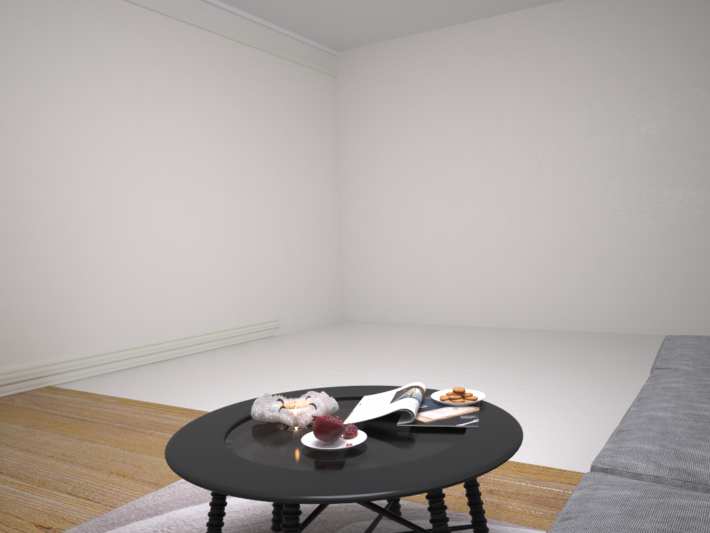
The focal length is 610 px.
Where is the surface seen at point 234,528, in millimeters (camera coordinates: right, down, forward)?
(-481, 863, 2030)

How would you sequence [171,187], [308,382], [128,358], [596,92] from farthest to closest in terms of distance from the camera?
[596,92], [171,187], [128,358], [308,382]

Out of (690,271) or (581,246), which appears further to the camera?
(581,246)

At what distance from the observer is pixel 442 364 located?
4684 millimetres

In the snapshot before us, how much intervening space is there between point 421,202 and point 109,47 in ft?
11.3

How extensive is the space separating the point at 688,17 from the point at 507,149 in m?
1.94

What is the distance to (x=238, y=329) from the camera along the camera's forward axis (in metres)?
5.88

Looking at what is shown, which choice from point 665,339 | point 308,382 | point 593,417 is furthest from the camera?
point 308,382

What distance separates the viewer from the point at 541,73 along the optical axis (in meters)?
6.09

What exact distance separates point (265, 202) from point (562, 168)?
2.99m

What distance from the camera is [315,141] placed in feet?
23.0

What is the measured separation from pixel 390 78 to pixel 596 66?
226 centimetres

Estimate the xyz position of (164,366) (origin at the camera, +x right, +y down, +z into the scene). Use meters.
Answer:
(-1.73, 0.80, 4.94)

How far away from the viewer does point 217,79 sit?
5712 mm

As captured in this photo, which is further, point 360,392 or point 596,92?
point 596,92

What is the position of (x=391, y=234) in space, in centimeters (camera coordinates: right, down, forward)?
(14, -37, 708)

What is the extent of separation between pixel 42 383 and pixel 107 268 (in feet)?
3.12

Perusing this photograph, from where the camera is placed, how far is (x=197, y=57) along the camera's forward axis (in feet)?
18.1

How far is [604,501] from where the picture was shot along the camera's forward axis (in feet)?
3.83

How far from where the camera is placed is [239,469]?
1381mm

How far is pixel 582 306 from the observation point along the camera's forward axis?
6.01 metres

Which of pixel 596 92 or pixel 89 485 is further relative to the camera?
pixel 596 92

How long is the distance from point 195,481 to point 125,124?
4205 millimetres
